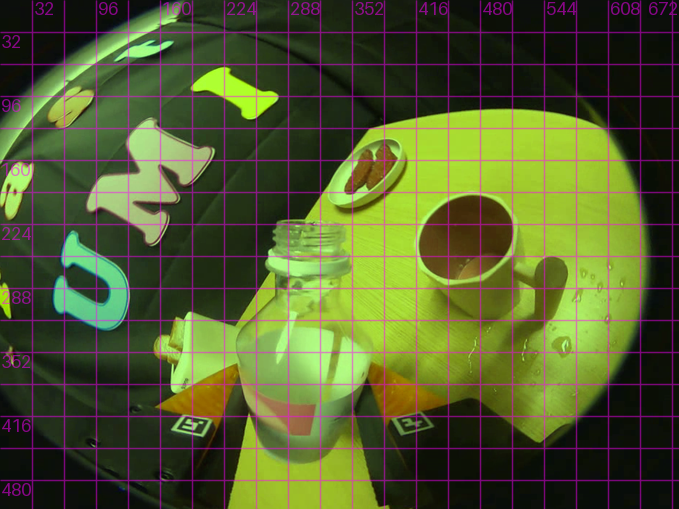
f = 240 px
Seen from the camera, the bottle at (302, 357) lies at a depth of 3.3 inches.
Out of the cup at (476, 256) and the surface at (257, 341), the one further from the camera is the cup at (476, 256).
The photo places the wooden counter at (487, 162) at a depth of 11.3 inches.
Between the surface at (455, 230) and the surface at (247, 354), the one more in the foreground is the surface at (247, 354).
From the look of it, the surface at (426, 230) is 7.3 inches from the camera.
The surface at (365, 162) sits 20.4 inches from the camera.
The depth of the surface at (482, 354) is 6.9 inches.
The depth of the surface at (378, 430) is 2.6 inches.
